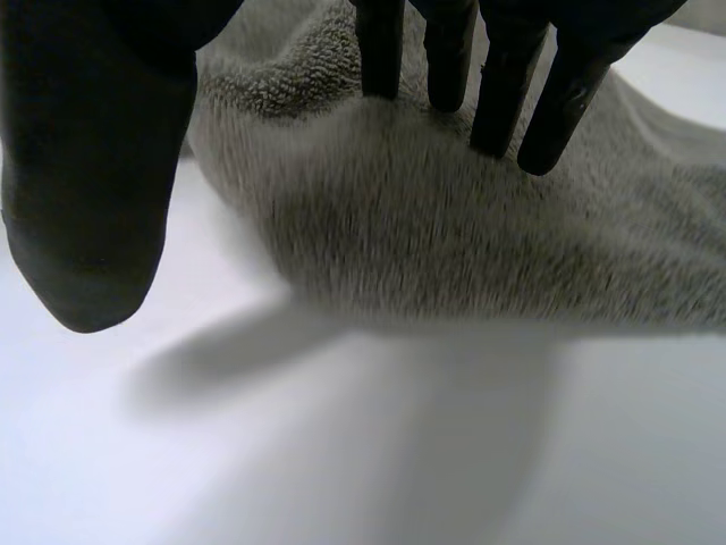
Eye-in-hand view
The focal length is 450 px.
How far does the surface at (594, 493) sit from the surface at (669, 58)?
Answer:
approximately 0.513 meters
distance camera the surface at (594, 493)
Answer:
approximately 0.178 meters
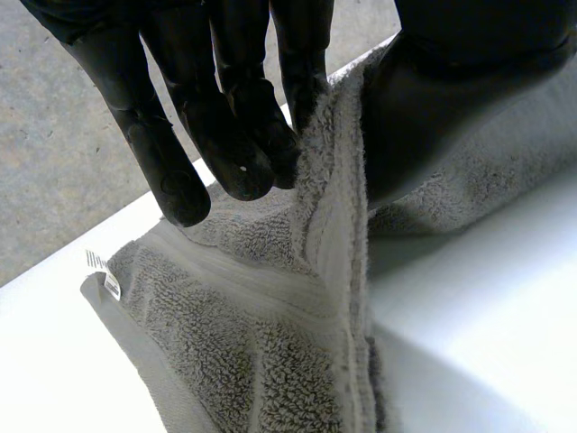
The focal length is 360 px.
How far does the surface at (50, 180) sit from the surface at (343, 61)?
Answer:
approximately 0.619 meters
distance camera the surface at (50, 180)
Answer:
approximately 0.543 meters
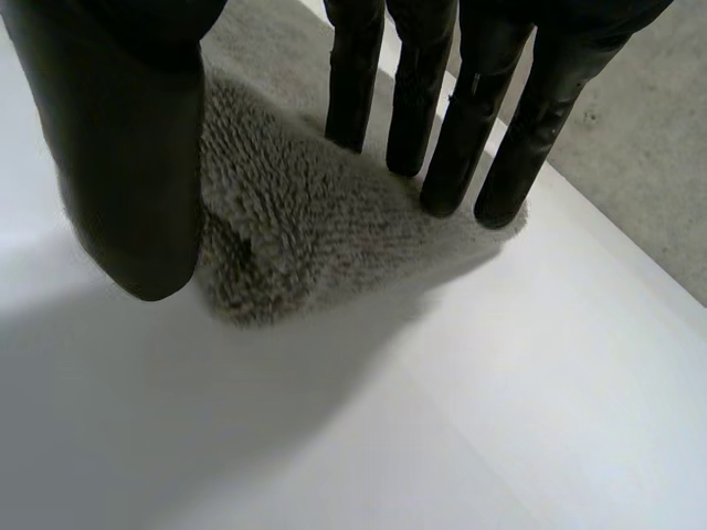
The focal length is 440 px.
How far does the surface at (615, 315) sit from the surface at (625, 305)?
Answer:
approximately 0.033 meters
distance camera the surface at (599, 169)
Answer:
approximately 0.576 meters
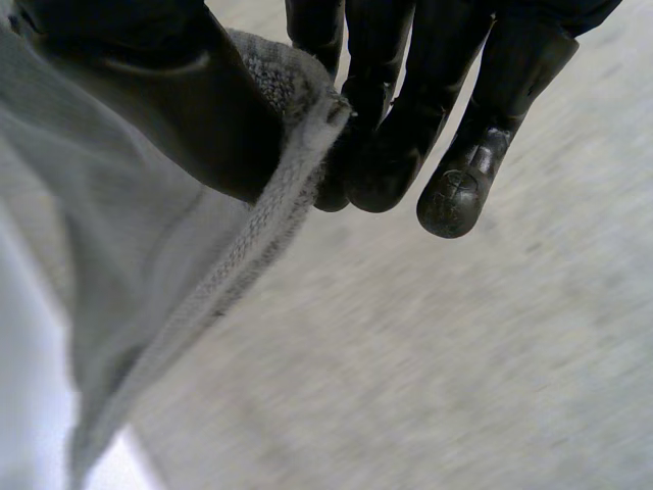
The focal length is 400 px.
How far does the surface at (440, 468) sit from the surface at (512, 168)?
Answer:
approximately 0.407 meters
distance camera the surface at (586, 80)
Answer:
approximately 0.561 meters
